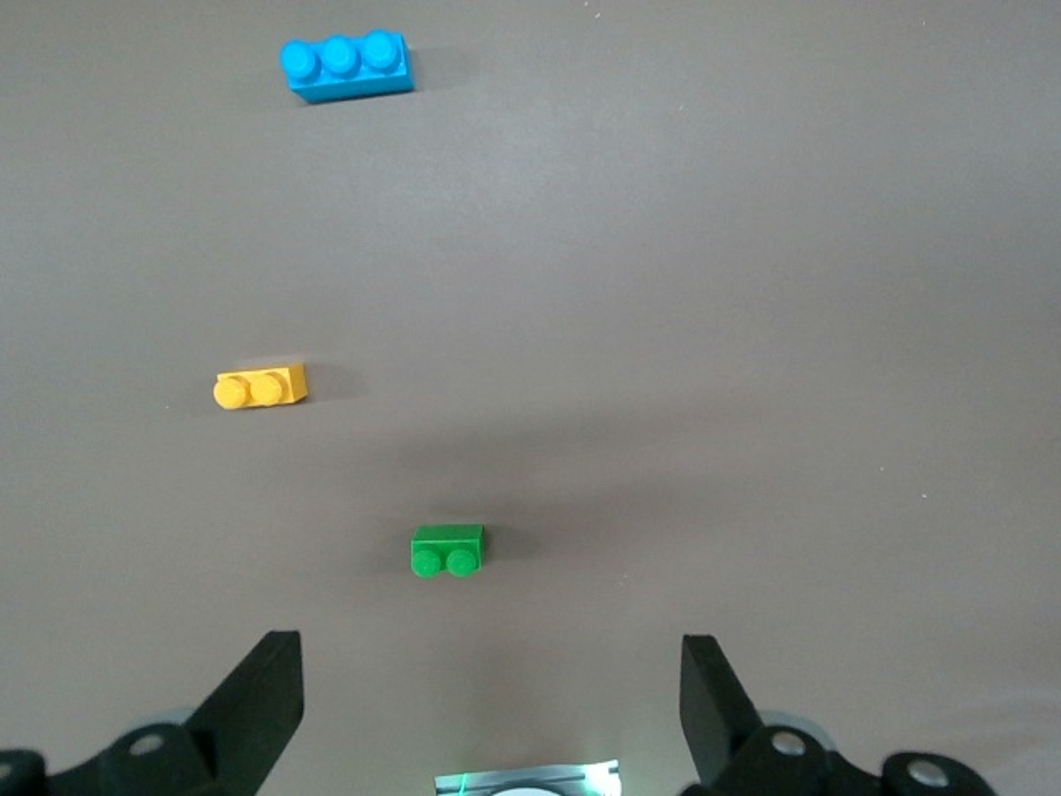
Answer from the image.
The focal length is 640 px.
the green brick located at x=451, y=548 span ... 0.063 meters
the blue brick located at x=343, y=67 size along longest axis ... 0.095 meters
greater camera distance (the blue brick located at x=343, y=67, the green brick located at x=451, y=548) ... the green brick
